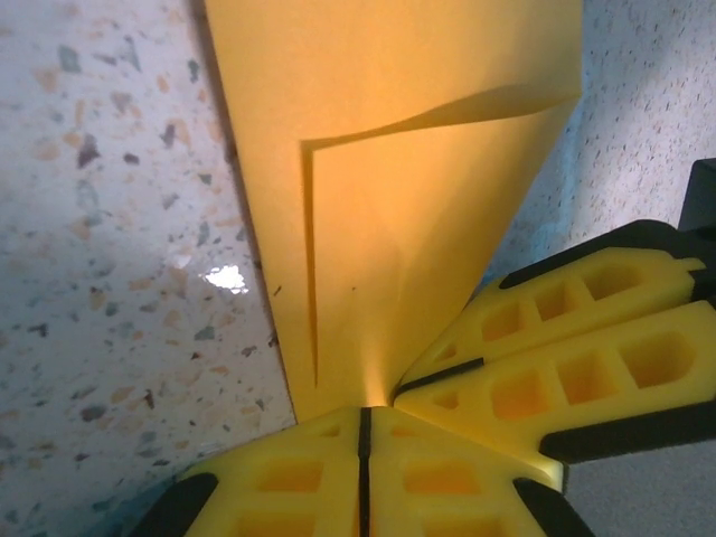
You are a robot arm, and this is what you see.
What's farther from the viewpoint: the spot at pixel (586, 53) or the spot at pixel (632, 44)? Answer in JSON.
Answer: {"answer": "spot at pixel (632, 44)"}
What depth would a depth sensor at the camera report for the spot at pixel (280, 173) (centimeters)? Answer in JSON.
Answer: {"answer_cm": 6.2}
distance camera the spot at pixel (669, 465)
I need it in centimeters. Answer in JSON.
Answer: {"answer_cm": 6.2}
